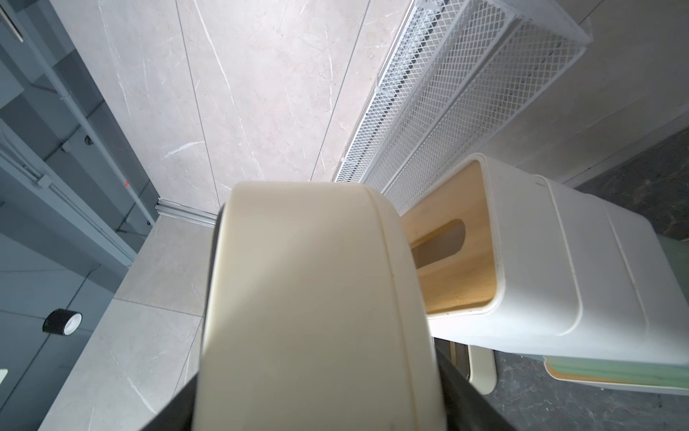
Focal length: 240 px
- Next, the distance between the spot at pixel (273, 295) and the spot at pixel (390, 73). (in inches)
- 14.3 inches.
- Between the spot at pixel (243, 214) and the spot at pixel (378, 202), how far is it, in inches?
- 1.8 inches.
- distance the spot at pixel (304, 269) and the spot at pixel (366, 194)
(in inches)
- 1.3 inches.
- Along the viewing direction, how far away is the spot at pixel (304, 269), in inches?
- 2.8 inches.
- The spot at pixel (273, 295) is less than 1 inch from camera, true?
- No.
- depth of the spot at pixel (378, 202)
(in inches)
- 3.3 inches.
